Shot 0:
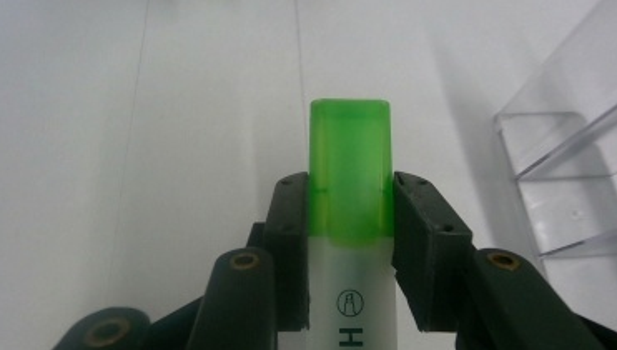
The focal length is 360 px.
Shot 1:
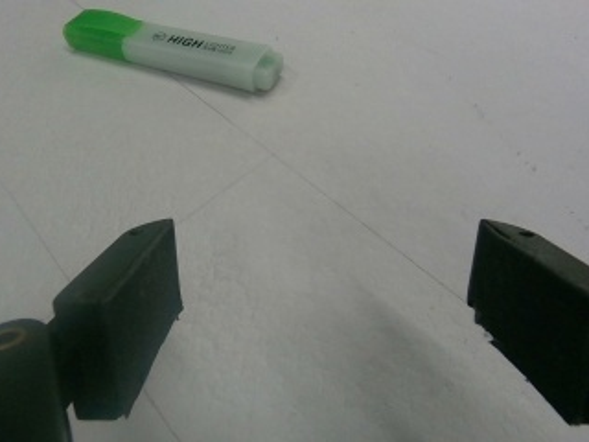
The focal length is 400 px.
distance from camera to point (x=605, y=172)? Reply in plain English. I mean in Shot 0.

The estimated depth of point (x=605, y=172) from the camera is 189 mm.

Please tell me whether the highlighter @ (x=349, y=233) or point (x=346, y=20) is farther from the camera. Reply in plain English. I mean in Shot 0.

Ranking the highlighter @ (x=349, y=233) and point (x=346, y=20) by depth, the farther comes out as point (x=346, y=20).

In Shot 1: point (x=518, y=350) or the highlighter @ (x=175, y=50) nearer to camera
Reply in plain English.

Looking at point (x=518, y=350) and the highlighter @ (x=175, y=50), the camera sits closer to point (x=518, y=350).

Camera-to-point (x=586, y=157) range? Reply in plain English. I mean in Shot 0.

The range from the camera to point (x=586, y=157) is 185 mm.

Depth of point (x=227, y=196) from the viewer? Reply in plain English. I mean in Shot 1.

From where the picture was taken, point (x=227, y=196) is about 163 mm away.

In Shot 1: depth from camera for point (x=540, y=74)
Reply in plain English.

Seen from the camera, point (x=540, y=74) lies at a depth of 203 mm.

